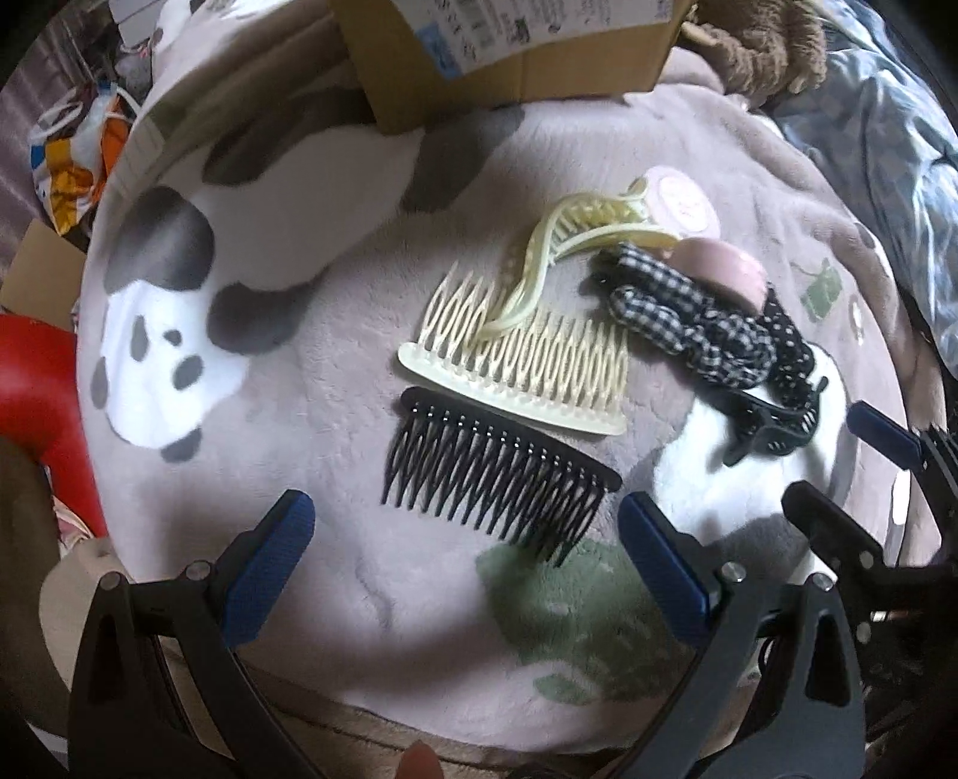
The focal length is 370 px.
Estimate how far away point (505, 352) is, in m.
0.143
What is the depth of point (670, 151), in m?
0.162
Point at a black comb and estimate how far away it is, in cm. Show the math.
Pixel: (470, 461)
Edges: (478, 530), (518, 422)
Apparent span = sqrt((518 - 478)^2 + (530 - 422)^2) = 115 px
True span ≈ 4.4 cm
Depth = focal length * true span / apparent span = 370 * 4.4 / 115 = 14.2 cm
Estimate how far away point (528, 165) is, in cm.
15.6
